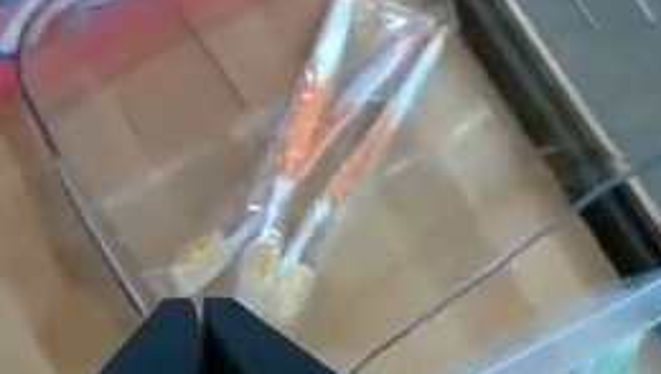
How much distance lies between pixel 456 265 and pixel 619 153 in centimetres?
10.3

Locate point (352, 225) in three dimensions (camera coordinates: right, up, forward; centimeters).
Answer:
(0.8, -1.8, 41.2)

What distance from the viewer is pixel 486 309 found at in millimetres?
431

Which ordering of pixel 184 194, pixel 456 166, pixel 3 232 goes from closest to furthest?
pixel 3 232, pixel 184 194, pixel 456 166

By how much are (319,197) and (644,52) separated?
0.509 feet

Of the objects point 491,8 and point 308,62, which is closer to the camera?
point 308,62

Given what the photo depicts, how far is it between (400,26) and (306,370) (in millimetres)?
370

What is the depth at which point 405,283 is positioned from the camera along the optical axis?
1.366 ft

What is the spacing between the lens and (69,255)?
0.355 metres

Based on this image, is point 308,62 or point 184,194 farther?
point 308,62

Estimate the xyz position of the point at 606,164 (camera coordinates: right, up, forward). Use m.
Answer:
(0.134, 0.011, 0.460)

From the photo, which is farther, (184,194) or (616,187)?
(616,187)

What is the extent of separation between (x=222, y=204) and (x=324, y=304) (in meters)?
0.066

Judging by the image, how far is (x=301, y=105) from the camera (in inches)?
15.71

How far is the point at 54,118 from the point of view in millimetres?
366

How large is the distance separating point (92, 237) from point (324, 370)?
0.296 metres

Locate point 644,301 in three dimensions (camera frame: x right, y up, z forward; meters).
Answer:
(0.093, -0.035, 0.280)

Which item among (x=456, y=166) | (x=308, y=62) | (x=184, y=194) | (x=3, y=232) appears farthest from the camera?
(x=456, y=166)

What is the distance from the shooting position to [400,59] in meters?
0.431

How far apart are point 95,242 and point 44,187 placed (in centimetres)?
3.4

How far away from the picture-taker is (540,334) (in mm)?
438

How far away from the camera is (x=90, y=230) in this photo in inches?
14.22

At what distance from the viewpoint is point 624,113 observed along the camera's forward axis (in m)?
0.449
